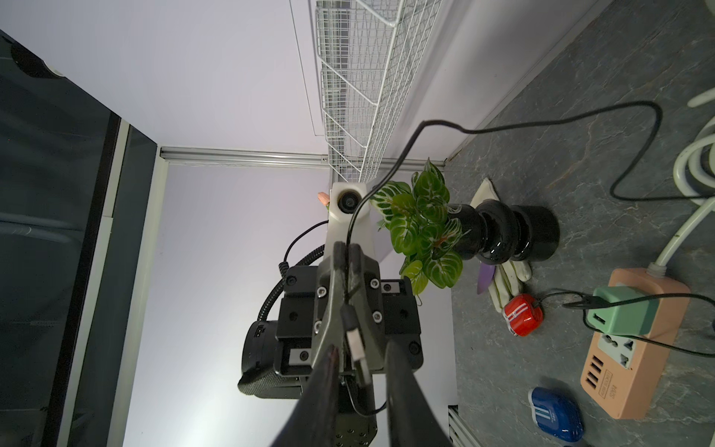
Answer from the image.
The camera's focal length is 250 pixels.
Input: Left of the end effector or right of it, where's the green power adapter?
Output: right
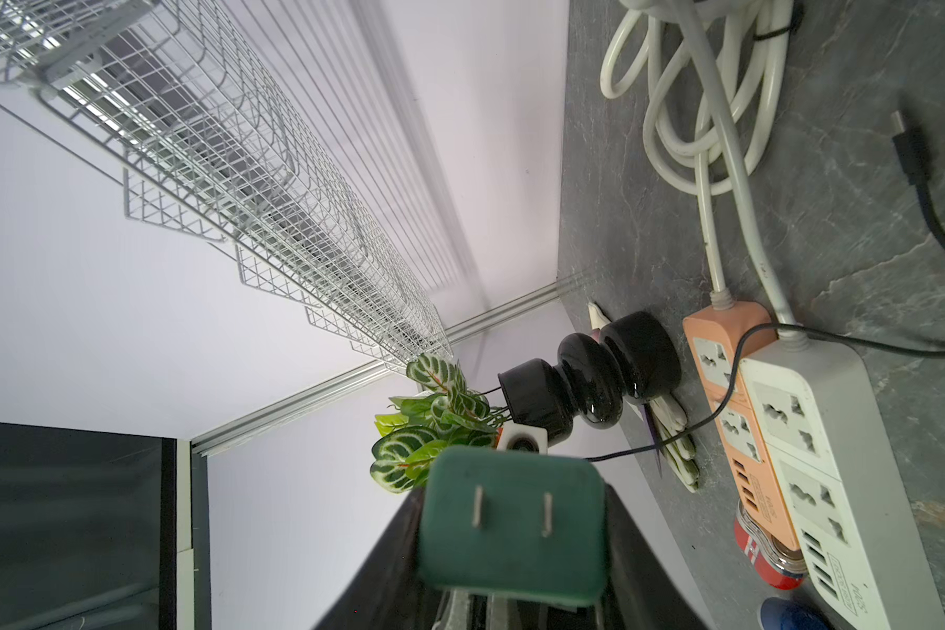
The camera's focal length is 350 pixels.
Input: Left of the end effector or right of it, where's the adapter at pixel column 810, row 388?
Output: right
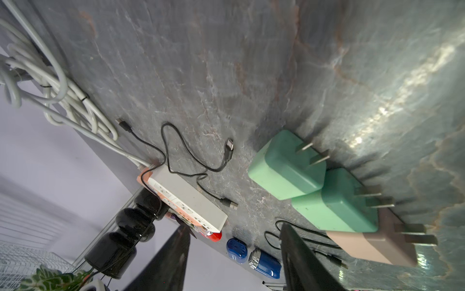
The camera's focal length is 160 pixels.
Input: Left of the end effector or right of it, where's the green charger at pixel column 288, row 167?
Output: right
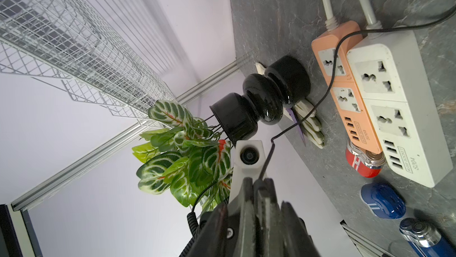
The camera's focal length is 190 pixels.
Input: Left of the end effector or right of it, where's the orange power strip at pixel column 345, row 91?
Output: right
